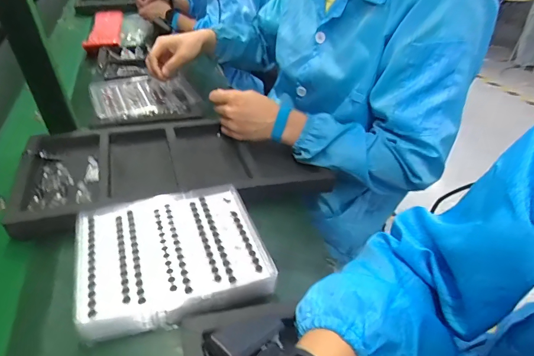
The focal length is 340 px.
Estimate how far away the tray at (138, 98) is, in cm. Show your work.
Opposite edges: (91, 103), (196, 94)
Actual size ≈ 23.8 cm
Size in the image = √((196 - 91)² + (103 - 94)²) = 105 px
Distance = focal length · actual size / size in the image = 340 · 23.8 / 105 = 77.1 cm
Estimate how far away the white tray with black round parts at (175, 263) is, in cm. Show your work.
Opposite edges: (74, 304), (273, 260)
Actual size ≈ 25.7 cm
Size in the image = √((273 - 74)² + (304 - 260)²) = 204 px
Distance = focal length · actual size / size in the image = 340 · 25.7 / 204 = 42.8 cm
